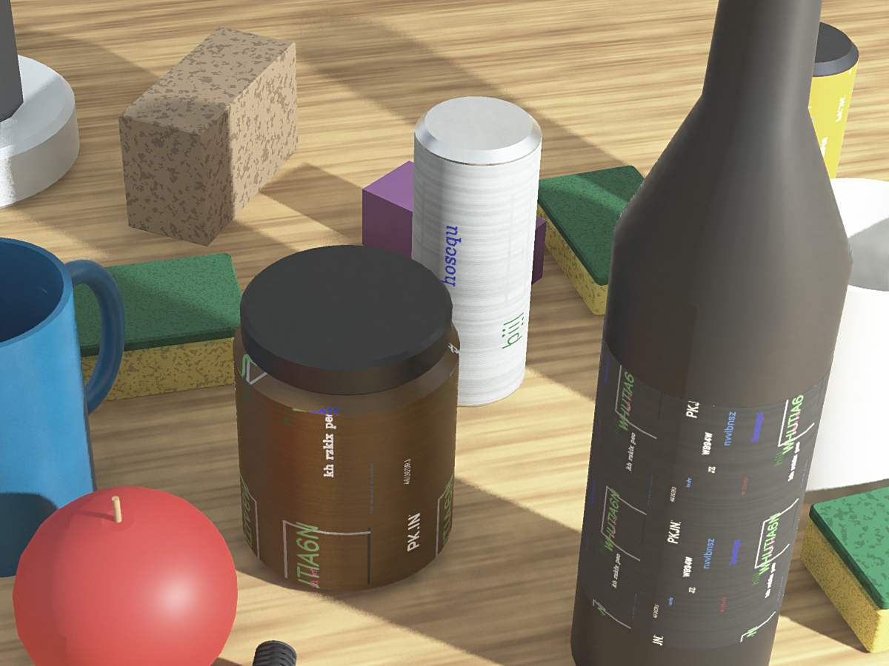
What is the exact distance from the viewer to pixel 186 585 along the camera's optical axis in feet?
1.929

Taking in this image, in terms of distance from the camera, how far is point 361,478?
0.631m

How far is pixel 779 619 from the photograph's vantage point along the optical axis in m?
0.668

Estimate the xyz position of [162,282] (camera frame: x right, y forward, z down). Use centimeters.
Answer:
(-12.9, 78.2, -2.3)

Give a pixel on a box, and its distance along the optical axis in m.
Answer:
(210,135), 0.836 m

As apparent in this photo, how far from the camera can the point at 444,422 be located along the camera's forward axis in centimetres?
64.3

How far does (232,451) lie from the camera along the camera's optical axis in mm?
739

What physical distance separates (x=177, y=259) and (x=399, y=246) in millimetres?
117

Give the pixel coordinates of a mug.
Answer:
(47,387)

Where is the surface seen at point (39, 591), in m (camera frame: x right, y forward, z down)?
(-0.139, 0.586, 0.089)

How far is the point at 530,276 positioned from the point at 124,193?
266 mm

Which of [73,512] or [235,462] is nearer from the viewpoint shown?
[73,512]

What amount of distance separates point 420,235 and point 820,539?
0.680ft

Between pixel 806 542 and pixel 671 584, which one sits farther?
pixel 806 542

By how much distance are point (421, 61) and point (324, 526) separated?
458 millimetres

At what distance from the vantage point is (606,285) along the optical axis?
817mm

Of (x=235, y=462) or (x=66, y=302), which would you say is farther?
(x=235, y=462)

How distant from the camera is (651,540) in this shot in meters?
0.575

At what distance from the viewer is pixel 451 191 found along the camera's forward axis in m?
0.697
